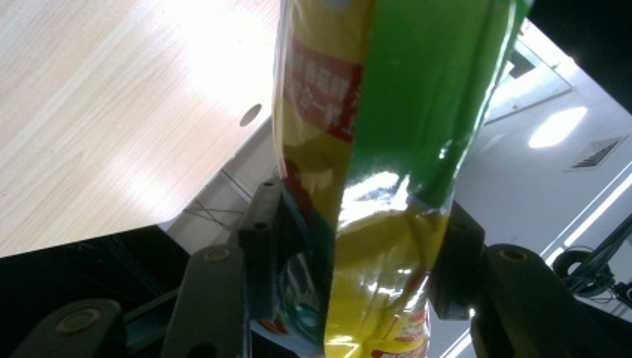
Verify: the point at (264, 75) has smaller depth from the camera than the point at (102, 17). Yes or no?
no
What's the range from the camera to the point at (206, 318) in cm? Tell me briefly.
Its depth is about 5.4 cm.
From this vantage point, how far off is the point at (182, 155) in cm? Tell me briefly.
The depth is 43.8 cm.
Is the camera closer to the point at (260, 260) than to the point at (175, 82)? Yes or no?
yes
Range to the point at (148, 188) in cm? Tell me briefly.
It's roughly 42.3 cm from the lens.
I'd like to know the distance between the point at (260, 260) and the point at (148, 188). Answer in cm. Tell me briefly.
About 40.4 cm.
